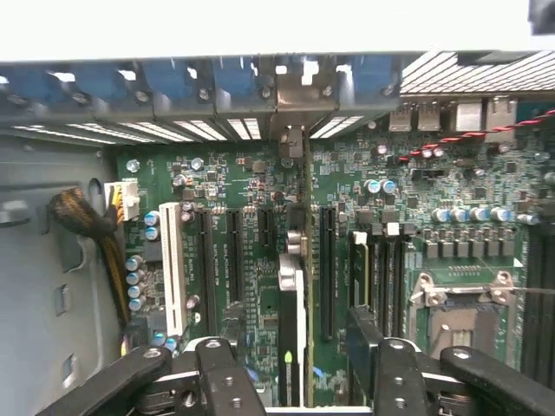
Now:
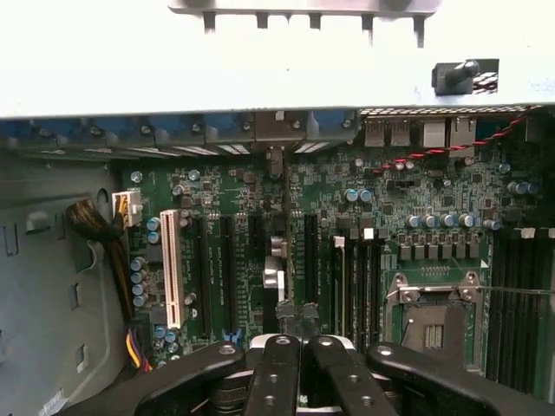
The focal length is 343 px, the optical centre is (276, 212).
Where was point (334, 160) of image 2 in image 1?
[353, 148]
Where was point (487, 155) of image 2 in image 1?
[522, 142]
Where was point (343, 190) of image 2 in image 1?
[364, 180]
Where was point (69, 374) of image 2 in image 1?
[53, 390]
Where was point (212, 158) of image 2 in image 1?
[218, 144]
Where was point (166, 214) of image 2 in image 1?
[166, 207]
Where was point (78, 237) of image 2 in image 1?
[65, 232]
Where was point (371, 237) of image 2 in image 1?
[396, 232]
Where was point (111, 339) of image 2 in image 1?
[104, 348]
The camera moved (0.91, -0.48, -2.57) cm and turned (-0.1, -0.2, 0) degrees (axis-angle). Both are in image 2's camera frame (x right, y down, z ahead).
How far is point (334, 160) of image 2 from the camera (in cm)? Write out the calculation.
Same point in image 1: (353, 148)
Lens distortion: small
Corrected for the turn = (353, 148) rotated by (0.1, 0.2, 0) degrees = (354, 147)
Disparity in x = 354 − 334 = 20 px
Pixels from centre = 354 − 276 = 78 px
Depth = (focal length × move right − pixels from centre × move ahead) ÷ disparity = (343 × 0.91 − 78 × (-2.57)) ÷ 20 = (312.13 − (-200.46)) ÷ 20 = 512.59 ÷ 20 = 25.6 cm
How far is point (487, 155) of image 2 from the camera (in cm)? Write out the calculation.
Same point in image 1: (522, 142)
Lens distortion: small
Corrected for the turn = (522, 142) rotated by (0.1, 0.2, 0) degrees = (524, 141)
Disparity in x = 524 − 487 = 37 px
Pixels from centre = 524 − 276 = 248 px
Depth = (focal length × move right − pixels from centre × move ahead) ÷ disparity = (343 × 0.91 − 248 × (-2.57)) ÷ 37 = (312.13 − (-637.36)) ÷ 37 = 949.49 ÷ 37 = 25.7 cm
